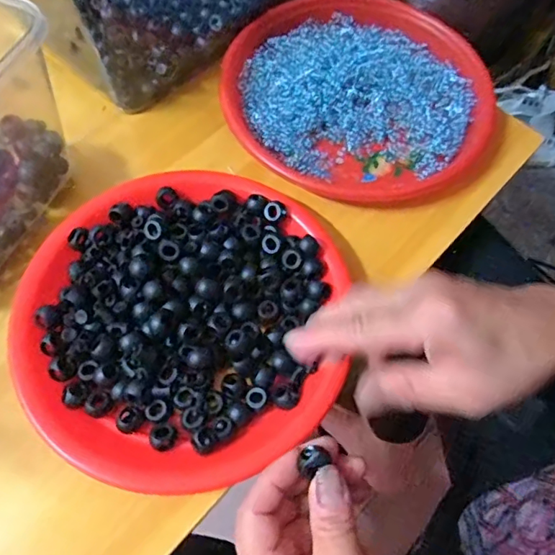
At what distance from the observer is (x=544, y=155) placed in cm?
102.8

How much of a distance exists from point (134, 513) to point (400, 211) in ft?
0.998

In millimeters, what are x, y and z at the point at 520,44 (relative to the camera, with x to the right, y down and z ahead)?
(513, -490, 1057)

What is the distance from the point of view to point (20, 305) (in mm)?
364

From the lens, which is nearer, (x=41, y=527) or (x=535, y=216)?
(x=41, y=527)

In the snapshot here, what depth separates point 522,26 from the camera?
3.313 feet

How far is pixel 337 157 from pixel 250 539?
310mm

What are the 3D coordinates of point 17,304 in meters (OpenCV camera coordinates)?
(-0.185, 0.019, 0.365)

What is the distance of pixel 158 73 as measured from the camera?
449mm

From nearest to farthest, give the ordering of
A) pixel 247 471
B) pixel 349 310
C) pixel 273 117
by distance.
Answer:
pixel 349 310 → pixel 247 471 → pixel 273 117

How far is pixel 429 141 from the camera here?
0.451 metres

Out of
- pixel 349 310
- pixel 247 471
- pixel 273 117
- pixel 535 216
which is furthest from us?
pixel 535 216

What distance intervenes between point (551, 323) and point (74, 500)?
11.97 inches

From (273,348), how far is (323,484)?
0.369ft

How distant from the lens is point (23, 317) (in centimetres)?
36.0

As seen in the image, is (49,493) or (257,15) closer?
(49,493)

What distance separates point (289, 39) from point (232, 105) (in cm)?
10.4

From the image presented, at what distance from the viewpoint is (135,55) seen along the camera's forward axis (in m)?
0.459

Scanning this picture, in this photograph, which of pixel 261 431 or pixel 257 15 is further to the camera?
pixel 257 15

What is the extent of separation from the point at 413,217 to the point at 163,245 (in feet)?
0.684

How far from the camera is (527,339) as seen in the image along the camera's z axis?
242mm

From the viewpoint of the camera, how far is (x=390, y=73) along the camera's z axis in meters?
0.473

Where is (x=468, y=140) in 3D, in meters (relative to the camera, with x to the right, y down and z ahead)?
(0.170, -0.122, 0.447)
